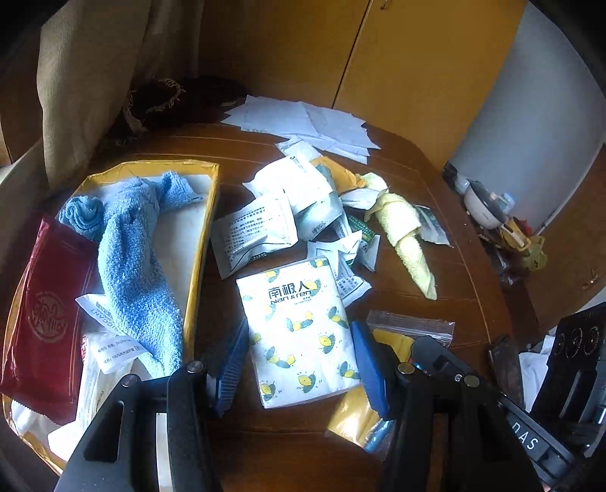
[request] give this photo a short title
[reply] gripper over a cluttered wooden table
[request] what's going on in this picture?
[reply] a two-fingered gripper is positioned around a white packet with a yellow and green pattern on a brown wooden table, with an open box of cloths and packets on the left and more packets and papers scattered behind.
[request] From the camera, how far is the yellow box at <197, 265>?
[reply] It's about 144 millimeters away.
[request] What's the depth of the tissue pack at <299, 333> in this frame?
[reply] Roughly 114 millimeters from the viewpoint.
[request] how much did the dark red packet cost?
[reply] can't tell from the photo
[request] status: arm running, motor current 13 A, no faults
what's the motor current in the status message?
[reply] the motor current is 13 A.
